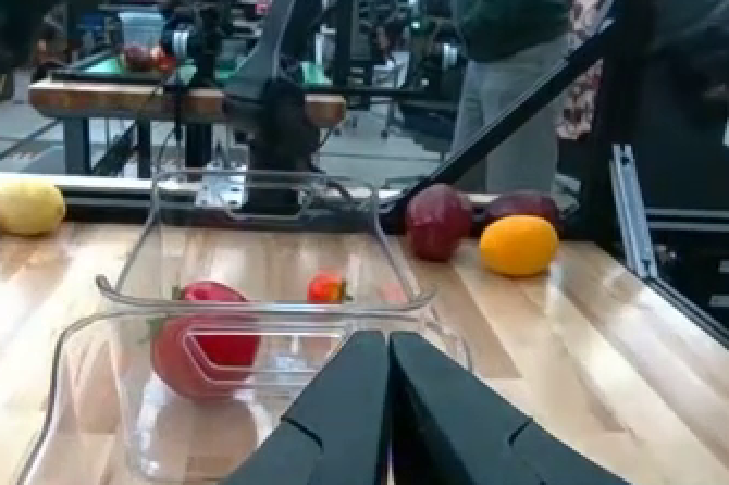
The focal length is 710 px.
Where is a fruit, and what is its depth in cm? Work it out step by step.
Pixel: (521, 240)
Edge pixels: (479, 246), (558, 246)
Apparent size = 558 - 479 = 79 px
Actual size ≈ 7.4 cm
Distance = focal length · actual size / apparent size = 710 · 7.4 / 79 = 66.5 cm
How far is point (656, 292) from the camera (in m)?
0.651
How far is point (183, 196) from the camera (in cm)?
78.4
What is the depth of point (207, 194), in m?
0.785
